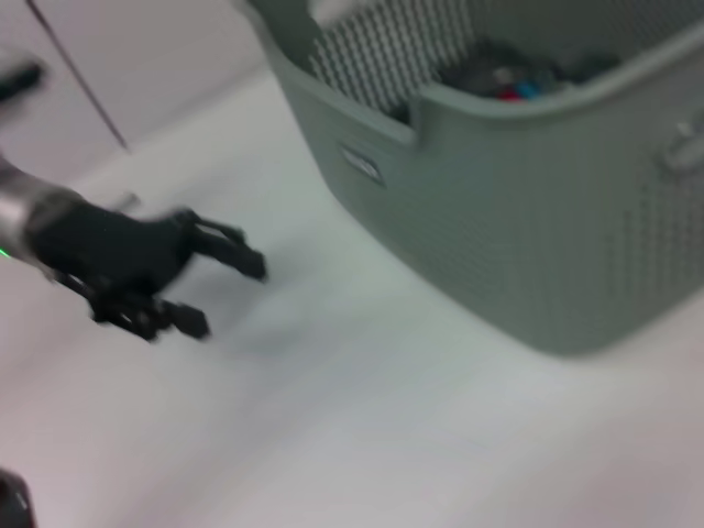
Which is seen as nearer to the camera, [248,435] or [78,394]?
[248,435]

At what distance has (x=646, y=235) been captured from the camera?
1.143ft

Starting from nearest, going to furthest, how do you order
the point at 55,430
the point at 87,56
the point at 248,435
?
the point at 248,435, the point at 55,430, the point at 87,56

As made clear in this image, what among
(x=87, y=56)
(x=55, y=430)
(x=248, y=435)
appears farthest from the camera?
(x=87, y=56)

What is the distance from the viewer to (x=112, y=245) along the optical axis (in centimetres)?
41.5

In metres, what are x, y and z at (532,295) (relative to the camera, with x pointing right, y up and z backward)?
(0.095, -0.016, -0.366)

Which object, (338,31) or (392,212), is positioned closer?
(392,212)

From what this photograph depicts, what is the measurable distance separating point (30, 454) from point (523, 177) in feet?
1.401

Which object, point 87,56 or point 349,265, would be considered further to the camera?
point 87,56

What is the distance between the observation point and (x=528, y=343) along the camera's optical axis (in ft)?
1.382

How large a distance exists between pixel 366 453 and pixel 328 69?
1.156 feet

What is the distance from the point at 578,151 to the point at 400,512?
0.713 ft

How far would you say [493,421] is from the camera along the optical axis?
0.394 metres

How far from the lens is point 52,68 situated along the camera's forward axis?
0.797m

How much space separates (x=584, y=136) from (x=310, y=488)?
257 mm

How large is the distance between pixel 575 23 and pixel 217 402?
41.9 centimetres

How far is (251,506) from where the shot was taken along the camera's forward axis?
16.15 inches

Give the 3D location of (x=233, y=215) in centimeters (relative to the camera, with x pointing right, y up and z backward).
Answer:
(-12.2, 5.0, -64.8)

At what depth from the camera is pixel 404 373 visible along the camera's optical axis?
1.448ft

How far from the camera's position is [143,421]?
494 mm

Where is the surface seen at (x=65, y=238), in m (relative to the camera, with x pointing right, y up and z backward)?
(-0.179, 0.017, -0.411)

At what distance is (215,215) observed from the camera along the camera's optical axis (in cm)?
66.0

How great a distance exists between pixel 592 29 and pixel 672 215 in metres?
0.264
